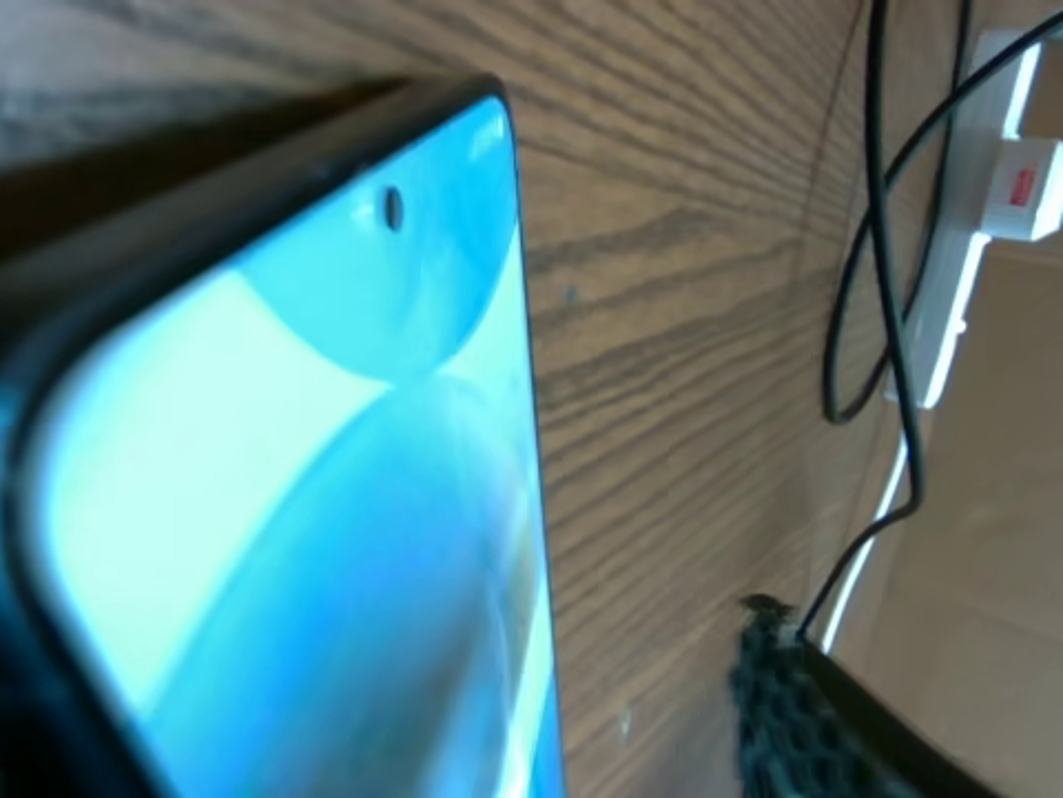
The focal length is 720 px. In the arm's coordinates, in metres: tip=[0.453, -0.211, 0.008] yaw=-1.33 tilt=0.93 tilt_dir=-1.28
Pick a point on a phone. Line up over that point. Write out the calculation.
Phone: pixel (220, 486)
Where the gripper would land: (411, 593)
Offset right in the image ≈ -0.034 m
Offset up in the image ≈ 0.041 m
Image right, in the arm's axes = (cos(yaw), sin(yaw)) = (cos(-1.33), sin(-1.33)) = (0.238, -0.971)
Image up, in the arm's axes = (-sin(yaw), cos(yaw)) = (0.971, 0.238)
Move = offset right × image right + offset up × image up = -0.034 × (0.238, -0.971) + 0.041 × (0.971, 0.238) = (0.032, 0.043) m
New position = tip + move = (0.453, -0.211) + (0.032, 0.043) = (0.485, -0.168) m
Distance to move = √(0.032² + 0.043²) = 0.054 m
Already lined up (within 0.02 m)? 0.054 ≥ 0.02, so no
